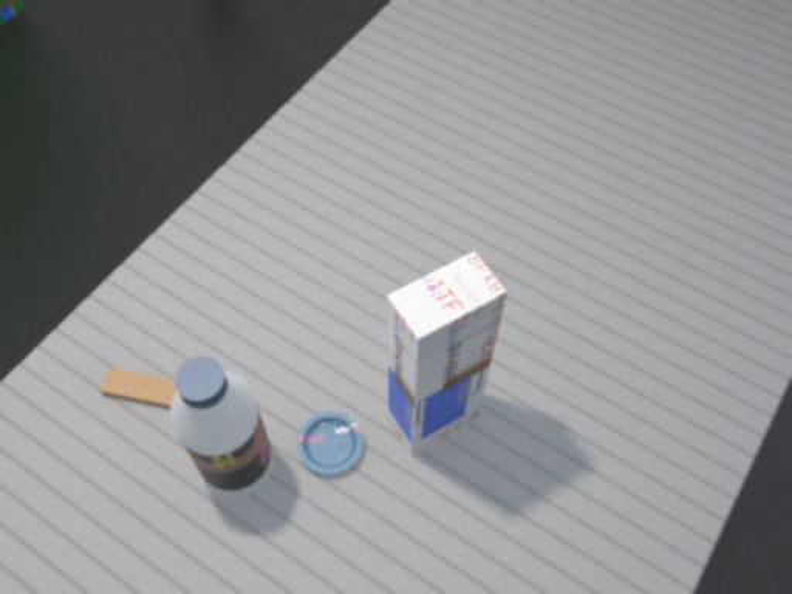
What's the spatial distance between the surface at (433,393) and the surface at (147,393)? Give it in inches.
9.4

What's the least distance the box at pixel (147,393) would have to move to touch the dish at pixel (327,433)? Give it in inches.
3.4

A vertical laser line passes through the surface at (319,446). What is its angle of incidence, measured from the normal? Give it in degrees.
0

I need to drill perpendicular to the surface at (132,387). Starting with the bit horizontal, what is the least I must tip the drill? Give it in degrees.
89

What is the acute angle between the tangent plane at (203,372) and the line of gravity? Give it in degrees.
90

